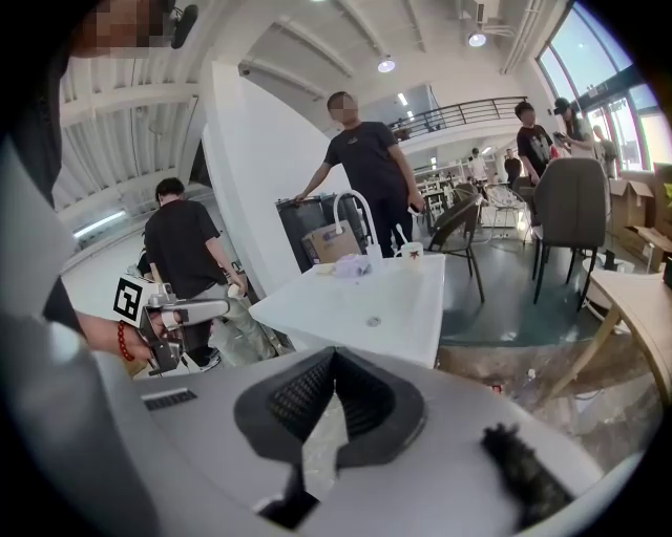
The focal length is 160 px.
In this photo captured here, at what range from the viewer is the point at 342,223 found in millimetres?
1622

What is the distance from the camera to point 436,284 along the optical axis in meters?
0.401

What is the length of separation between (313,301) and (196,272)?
81.2 cm

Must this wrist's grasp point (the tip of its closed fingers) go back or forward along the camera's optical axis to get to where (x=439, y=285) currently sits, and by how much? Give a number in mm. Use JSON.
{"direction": "forward", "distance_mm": 283}

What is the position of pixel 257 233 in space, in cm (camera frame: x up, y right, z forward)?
(22.1, -50.5, 90.0)

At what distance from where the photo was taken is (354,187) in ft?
3.509

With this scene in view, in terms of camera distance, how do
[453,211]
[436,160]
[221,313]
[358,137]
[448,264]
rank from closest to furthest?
[221,313]
[358,137]
[453,211]
[448,264]
[436,160]

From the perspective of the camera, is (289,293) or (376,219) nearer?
(289,293)

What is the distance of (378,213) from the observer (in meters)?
1.054

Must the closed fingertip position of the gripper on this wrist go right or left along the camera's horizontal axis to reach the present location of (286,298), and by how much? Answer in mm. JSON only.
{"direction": "left", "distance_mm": 220}

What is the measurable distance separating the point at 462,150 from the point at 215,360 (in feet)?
24.680

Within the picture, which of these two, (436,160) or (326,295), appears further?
(436,160)

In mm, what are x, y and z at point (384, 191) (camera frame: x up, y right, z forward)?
(515, 299, 963)

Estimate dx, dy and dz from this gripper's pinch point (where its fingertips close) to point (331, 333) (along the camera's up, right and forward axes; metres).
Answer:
(-0.101, -0.013, 0.259)

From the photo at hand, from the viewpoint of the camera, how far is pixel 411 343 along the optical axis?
25.9cm

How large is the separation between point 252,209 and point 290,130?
7.760 feet

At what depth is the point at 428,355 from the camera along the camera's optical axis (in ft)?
0.738

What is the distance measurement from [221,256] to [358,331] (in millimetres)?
1015

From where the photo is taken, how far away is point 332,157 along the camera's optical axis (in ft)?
3.568

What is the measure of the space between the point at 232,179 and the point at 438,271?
45.11 inches

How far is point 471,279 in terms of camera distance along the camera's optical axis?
3.616 feet

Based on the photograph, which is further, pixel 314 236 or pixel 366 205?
pixel 314 236

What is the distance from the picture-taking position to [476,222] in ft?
2.461

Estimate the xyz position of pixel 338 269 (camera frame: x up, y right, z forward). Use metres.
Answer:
(0.000, -0.004, 0.699)

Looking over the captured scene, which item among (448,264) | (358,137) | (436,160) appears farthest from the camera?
(436,160)

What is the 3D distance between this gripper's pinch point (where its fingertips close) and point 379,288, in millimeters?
414

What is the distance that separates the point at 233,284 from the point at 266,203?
608 mm
